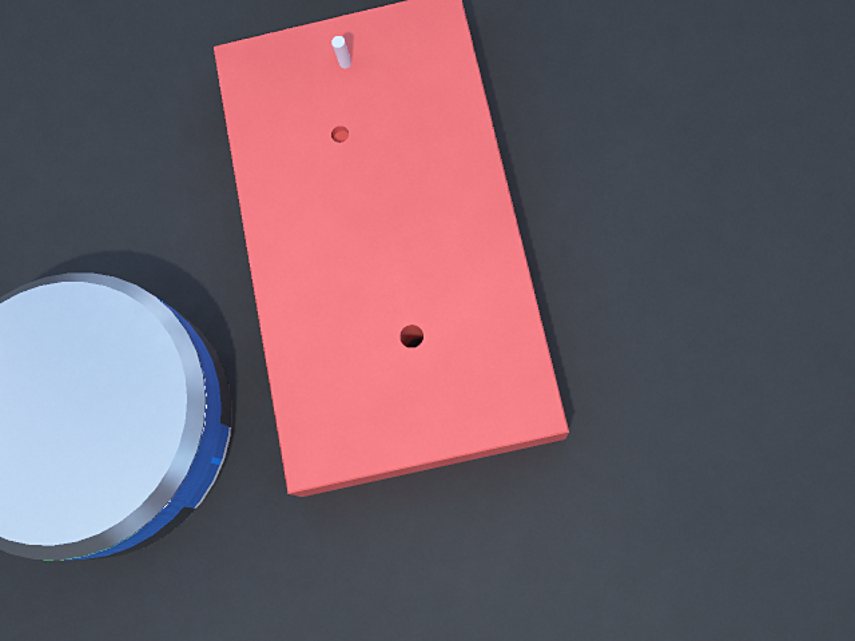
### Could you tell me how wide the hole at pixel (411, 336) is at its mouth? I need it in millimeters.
Around 7 mm

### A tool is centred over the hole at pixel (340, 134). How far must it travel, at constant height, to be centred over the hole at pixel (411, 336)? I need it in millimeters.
Around 71 mm

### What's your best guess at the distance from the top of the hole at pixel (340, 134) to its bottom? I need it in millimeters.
Around 4 mm

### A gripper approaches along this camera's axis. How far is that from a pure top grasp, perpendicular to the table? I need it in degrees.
Around 15°

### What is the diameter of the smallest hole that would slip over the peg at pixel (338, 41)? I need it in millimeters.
Around 4 mm

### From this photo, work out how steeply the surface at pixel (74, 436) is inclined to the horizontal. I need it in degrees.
Around 0°

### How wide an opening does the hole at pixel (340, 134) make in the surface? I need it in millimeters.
Around 6 mm

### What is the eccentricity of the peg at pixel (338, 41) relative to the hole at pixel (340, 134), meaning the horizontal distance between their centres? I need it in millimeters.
Around 25 mm

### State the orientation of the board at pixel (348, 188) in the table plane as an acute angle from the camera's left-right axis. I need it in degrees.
Around 78°

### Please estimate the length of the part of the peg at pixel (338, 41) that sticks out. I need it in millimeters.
Around 13 mm

